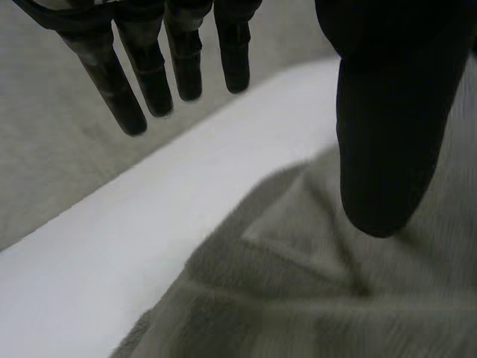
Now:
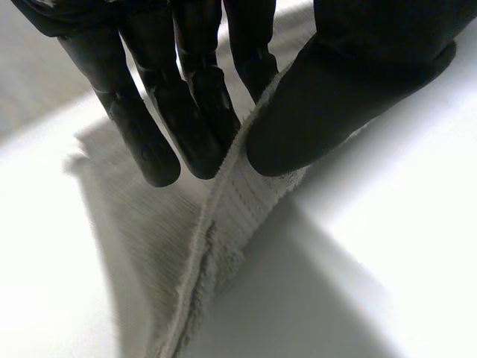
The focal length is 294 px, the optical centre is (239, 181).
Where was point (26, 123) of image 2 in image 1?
out of view
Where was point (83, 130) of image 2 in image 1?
out of view
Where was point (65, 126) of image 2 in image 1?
out of view
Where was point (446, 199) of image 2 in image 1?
out of view
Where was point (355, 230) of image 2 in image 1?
out of view
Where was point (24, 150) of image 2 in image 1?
out of view
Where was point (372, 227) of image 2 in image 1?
out of view
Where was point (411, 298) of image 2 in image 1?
out of view
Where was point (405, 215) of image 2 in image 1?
out of view
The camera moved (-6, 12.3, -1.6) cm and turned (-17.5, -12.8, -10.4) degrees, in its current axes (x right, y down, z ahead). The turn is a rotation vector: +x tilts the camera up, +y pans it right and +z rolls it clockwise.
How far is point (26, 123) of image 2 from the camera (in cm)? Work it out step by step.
Same point in image 1: out of view, so can't triangulate
Estimated depth ≈ 61.2 cm
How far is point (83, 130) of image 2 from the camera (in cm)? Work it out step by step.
Same point in image 1: out of view, so can't triangulate
Estimated depth ≈ 44.7 cm
